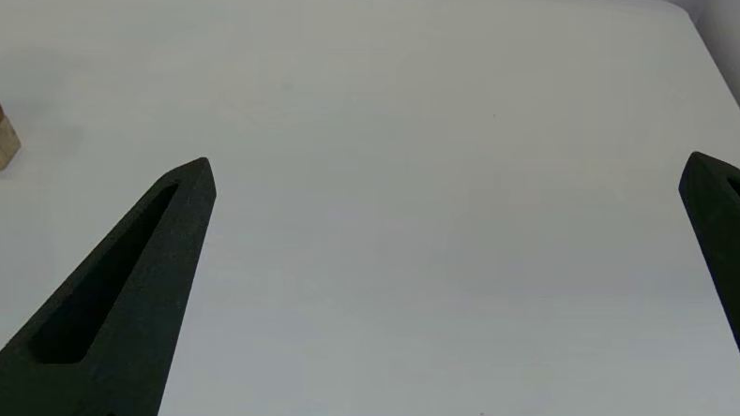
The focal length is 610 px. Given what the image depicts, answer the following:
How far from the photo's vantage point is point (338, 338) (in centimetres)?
32.4

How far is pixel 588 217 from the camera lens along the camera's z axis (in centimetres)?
39.3

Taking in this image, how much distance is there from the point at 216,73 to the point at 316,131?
110 mm

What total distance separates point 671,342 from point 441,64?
0.943 ft

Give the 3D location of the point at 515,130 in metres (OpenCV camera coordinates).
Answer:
(0.110, -0.058, 0.451)

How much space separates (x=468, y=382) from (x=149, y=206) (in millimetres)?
239

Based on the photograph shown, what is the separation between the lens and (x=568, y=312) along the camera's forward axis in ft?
1.12

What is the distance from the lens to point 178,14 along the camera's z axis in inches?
21.76

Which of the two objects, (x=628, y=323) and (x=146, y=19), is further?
(x=146, y=19)

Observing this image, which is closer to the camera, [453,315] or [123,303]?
[123,303]

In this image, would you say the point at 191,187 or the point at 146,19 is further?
the point at 146,19

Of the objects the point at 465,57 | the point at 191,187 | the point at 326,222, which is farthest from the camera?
the point at 465,57

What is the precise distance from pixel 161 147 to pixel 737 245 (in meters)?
0.39

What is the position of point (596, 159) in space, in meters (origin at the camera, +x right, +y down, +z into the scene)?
(0.165, -0.035, 0.433)

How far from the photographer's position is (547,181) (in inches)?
16.35

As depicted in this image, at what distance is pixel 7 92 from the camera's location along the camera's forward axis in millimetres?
461

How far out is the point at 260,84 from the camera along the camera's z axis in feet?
1.58

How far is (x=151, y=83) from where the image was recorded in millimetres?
475

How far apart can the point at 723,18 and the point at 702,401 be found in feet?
1.38

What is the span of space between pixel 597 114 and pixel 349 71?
202 mm

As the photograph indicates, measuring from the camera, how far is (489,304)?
1.121 feet

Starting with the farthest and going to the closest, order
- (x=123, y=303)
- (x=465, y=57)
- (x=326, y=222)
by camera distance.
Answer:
(x=465, y=57) > (x=326, y=222) > (x=123, y=303)

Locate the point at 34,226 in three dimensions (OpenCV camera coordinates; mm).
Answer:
(-202, 11, 370)
